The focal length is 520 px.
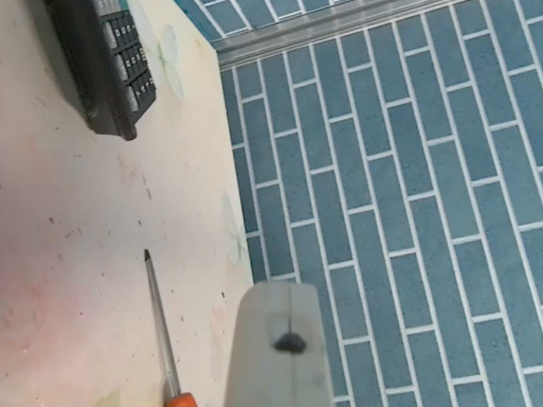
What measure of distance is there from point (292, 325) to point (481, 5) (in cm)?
73.7

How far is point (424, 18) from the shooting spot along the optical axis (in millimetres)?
728

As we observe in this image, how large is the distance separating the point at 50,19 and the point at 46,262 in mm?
147

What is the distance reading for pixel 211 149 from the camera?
615 millimetres

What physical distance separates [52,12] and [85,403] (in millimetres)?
220

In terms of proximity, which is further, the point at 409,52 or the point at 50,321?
the point at 409,52

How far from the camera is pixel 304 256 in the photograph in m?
0.742

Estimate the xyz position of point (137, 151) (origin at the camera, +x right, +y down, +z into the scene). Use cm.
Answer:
(-10.9, -4.0, 41.7)

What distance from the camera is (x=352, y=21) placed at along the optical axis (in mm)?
737

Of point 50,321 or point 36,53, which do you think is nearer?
point 50,321

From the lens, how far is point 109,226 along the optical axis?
1.171 feet

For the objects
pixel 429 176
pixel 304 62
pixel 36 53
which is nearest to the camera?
pixel 36 53

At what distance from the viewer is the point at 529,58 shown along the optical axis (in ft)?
2.259

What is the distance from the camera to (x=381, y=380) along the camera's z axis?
2.302ft

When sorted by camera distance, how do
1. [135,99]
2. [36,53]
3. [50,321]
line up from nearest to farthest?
[50,321]
[36,53]
[135,99]

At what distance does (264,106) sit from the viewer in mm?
778

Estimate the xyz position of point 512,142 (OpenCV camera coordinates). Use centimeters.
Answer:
(31.4, -7.6, 68.5)

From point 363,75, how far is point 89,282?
20.94 inches

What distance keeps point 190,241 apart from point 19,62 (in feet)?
0.788

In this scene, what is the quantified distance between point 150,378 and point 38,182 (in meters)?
0.156

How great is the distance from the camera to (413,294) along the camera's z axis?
701mm

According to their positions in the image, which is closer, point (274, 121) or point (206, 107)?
point (206, 107)

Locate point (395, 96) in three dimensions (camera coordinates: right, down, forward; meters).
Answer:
(0.174, -0.142, 0.730)
